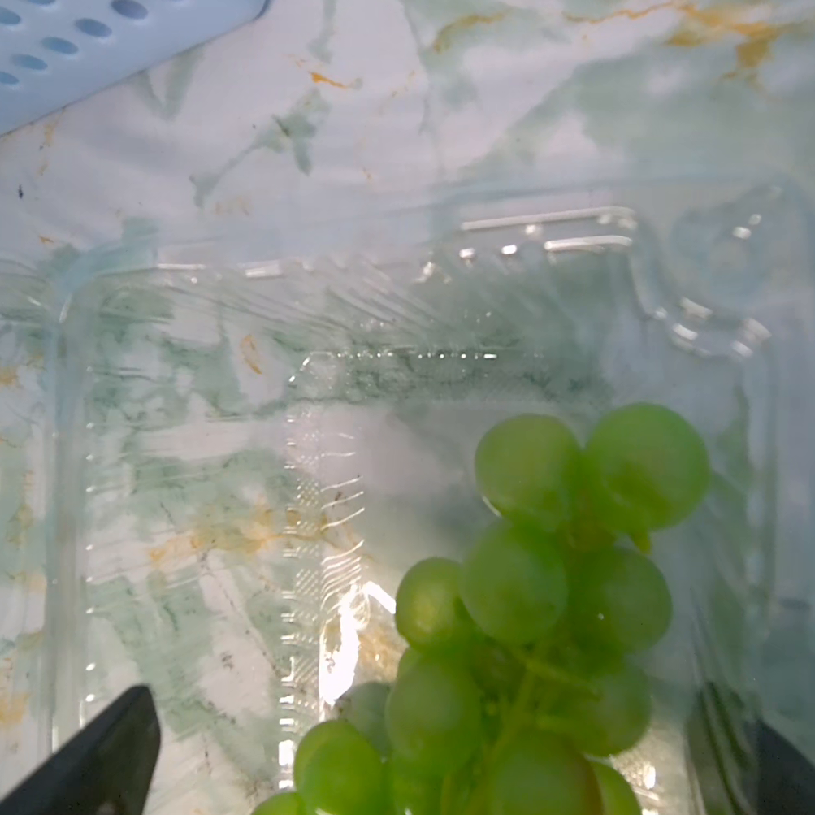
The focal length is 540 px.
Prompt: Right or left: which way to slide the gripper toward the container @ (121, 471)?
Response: left

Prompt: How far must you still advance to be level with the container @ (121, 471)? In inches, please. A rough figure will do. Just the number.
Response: 3

